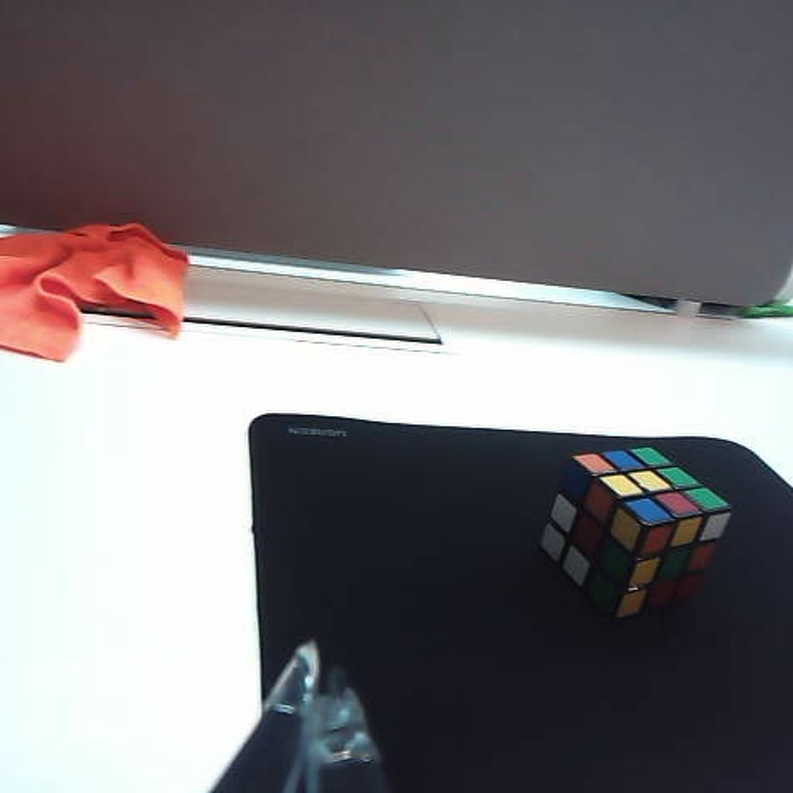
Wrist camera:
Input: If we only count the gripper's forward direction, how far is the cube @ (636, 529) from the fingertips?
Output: 20.3 centimeters
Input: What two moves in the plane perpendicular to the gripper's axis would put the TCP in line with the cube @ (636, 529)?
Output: Right 11.9 centimeters, down 13.6 centimeters
